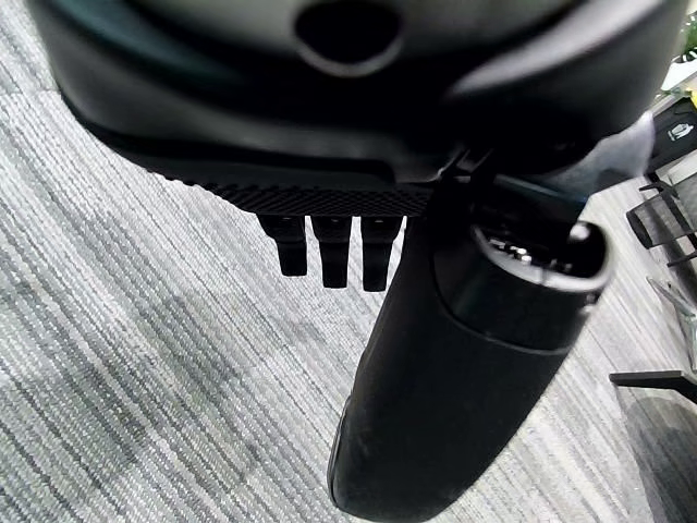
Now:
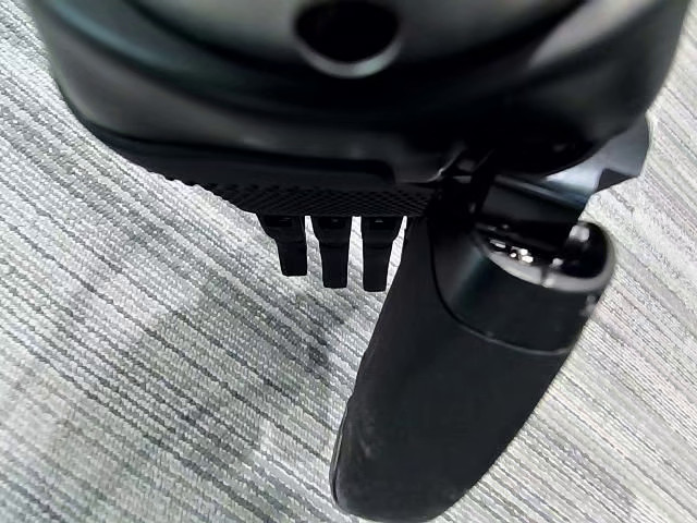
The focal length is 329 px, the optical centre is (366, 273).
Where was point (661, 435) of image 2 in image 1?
out of view
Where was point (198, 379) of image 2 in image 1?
[20, 468]
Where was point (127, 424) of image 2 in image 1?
out of view
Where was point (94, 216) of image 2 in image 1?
out of view
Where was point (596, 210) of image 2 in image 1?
hidden
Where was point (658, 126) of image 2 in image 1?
hidden
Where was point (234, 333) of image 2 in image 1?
[77, 426]
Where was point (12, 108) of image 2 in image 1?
out of view
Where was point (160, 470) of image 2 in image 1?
out of view
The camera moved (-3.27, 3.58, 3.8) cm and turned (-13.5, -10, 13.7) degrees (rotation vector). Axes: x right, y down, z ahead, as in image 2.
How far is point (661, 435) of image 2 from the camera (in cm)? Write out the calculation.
In image 1: out of view, so can't triangulate
Depth by eye: about 28.2 cm
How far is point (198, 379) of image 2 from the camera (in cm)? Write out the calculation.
In image 1: (20, 468)
Lens distortion: too large to triangulate
Depth by eye: about 17.8 cm
